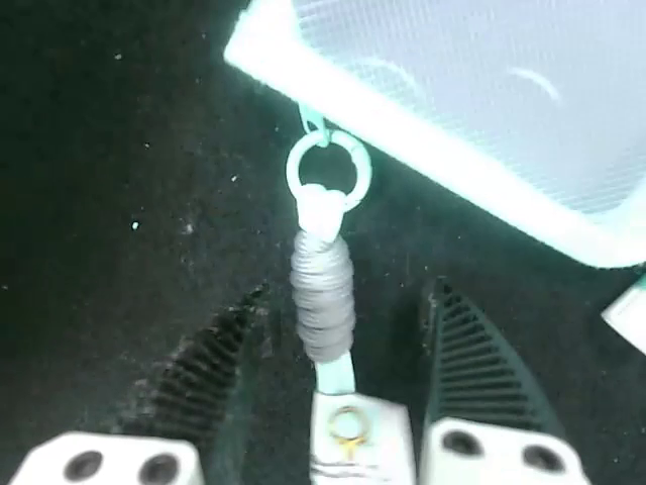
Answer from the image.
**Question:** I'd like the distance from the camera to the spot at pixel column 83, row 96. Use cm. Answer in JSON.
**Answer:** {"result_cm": 12.5}

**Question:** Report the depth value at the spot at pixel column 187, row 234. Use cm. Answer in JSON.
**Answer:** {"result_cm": 13.7}

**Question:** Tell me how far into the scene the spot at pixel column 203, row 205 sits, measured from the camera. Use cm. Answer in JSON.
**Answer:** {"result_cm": 13.4}

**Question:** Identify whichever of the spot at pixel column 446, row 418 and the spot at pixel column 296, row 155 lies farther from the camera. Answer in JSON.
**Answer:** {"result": "spot at pixel column 296, row 155"}

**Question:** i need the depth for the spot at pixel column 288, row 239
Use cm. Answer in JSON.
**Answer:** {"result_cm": 13.8}

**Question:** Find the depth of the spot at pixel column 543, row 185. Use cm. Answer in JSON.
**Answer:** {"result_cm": 13.2}

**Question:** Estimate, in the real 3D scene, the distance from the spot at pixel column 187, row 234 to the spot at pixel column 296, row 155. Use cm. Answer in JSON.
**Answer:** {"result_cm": 4.1}

